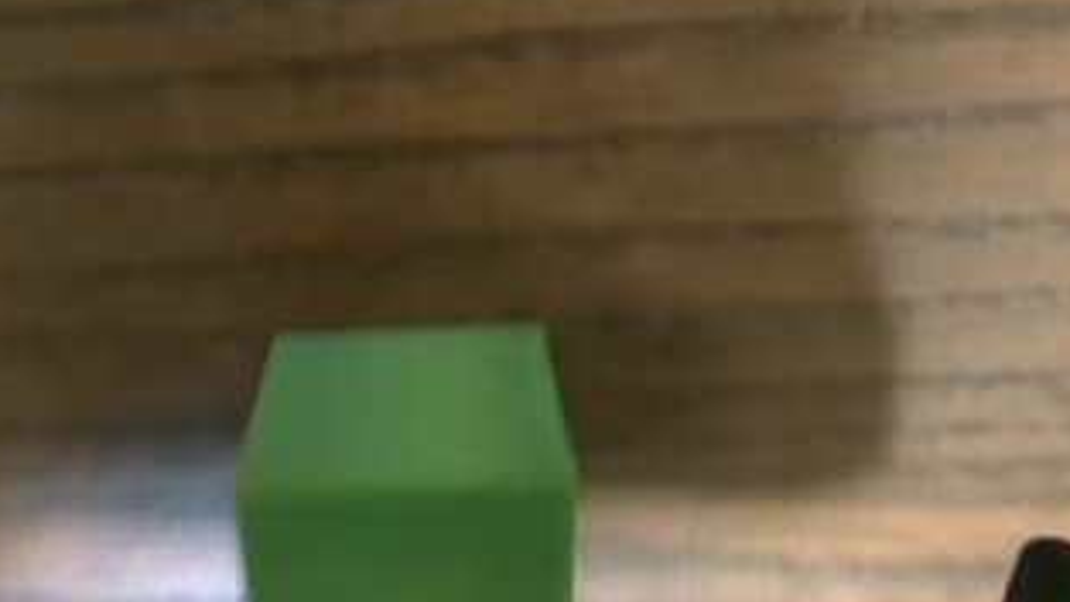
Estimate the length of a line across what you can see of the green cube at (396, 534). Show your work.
Real size ~ 2.6 cm
Edges: (241, 540), (575, 528)
Size in the image = sqrt((575 - 241)**2 + (540 - 528)**2) = 334 px
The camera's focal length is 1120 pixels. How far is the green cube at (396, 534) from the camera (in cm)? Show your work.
Depth = focal length * real size / size in the image = 1120 * 2.6 / 334 = 8.7 cm
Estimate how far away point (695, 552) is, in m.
0.121
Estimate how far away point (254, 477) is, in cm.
8.7
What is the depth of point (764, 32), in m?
0.105
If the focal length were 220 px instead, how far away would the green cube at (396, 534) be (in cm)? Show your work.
Depth = focal length * real size / size in the image = 220 * 2.6 / 334 = 1.7 cm
